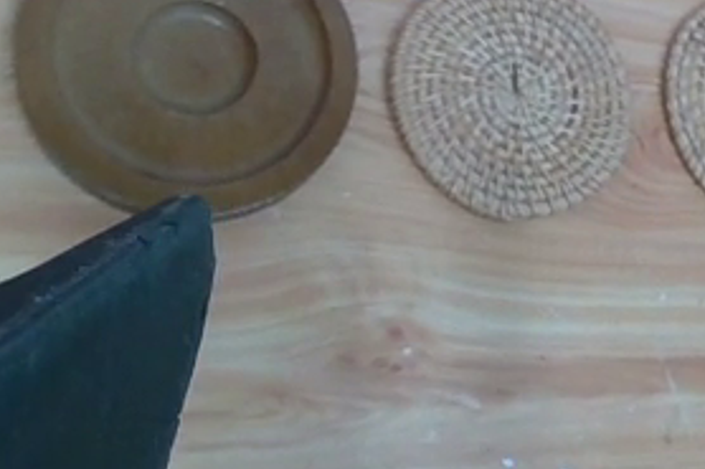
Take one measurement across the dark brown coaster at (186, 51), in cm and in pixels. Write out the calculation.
Actual span ≈ 10.8 cm
Edges: (16, 41), (357, 76)
Apparent span = √((357 - 16)² + (76 - 41)²) = 343 px
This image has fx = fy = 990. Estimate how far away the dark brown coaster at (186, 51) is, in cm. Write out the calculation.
Distance from the camera = focal length × actual span / apparent span = 990 × 10.8 / 343 = 31.2 cm
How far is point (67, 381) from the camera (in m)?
0.101
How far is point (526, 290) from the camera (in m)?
0.357
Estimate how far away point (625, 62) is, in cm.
40.0
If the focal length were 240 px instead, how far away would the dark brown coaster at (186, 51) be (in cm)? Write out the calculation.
Distance from the camera = focal length × actual span / apparent span = 240 × 10.8 / 343 = 7.6 cm
